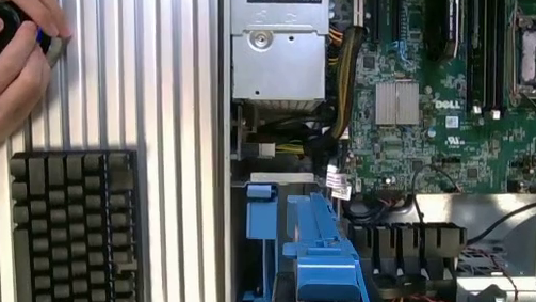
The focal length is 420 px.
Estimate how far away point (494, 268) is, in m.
0.388
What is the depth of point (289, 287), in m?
0.134
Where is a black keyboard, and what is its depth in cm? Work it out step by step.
Location: (76, 206)
Opposite edges: (18, 277), (138, 272)
Apparent size = √((138 - 18)² + (277 - 272)²) = 120 px
Real size ≈ 11.8 cm
Depth = focal length · real size / apparent size = 420 · 11.8 / 120 = 41.3 cm
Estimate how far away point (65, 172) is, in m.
0.421
